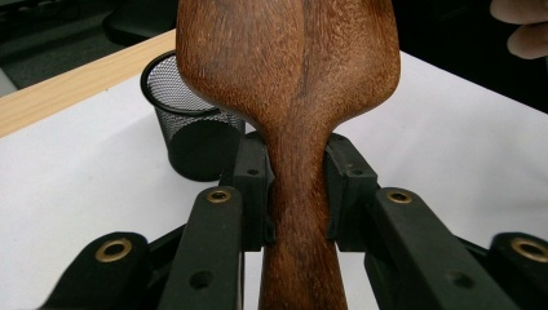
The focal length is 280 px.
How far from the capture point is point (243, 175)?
8.0 centimetres

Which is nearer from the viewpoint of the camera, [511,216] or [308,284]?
[308,284]

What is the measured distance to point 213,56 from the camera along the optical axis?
10.0 centimetres

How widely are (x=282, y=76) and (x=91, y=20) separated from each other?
2.016m

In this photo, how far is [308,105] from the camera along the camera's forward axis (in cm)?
9.9

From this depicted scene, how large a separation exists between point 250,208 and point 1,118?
1.367ft

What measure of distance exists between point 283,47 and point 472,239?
284 millimetres

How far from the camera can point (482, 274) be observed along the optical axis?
0.050 meters

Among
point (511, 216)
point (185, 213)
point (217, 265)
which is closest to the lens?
point (217, 265)

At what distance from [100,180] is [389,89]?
0.275 meters

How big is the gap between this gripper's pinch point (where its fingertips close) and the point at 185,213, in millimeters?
179

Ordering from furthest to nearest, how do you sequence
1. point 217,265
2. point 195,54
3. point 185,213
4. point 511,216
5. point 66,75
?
point 66,75, point 511,216, point 185,213, point 195,54, point 217,265

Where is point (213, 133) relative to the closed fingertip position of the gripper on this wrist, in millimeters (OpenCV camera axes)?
(-60, -25, 119)

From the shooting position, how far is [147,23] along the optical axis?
2.789 ft

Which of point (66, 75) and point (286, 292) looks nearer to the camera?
point (286, 292)

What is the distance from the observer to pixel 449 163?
1.081 ft

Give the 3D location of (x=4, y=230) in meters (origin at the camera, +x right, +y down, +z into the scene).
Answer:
(-0.226, 0.063, 0.234)

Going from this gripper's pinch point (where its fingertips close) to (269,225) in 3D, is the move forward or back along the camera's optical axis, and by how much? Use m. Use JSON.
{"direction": "back", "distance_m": 0.029}

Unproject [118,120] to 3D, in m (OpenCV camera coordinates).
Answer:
(-0.181, -0.040, 0.323)

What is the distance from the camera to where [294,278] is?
82 millimetres

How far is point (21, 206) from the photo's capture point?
0.248 m

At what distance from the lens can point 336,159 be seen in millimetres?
90

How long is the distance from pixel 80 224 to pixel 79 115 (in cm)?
14.5

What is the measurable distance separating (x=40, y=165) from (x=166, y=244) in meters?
0.292

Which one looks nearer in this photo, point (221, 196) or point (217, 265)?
point (217, 265)

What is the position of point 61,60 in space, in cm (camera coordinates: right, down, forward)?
(-105.0, -47.0, 137.1)

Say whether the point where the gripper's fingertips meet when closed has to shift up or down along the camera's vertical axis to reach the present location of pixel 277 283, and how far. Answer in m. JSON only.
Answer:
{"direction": "down", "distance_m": 0.030}
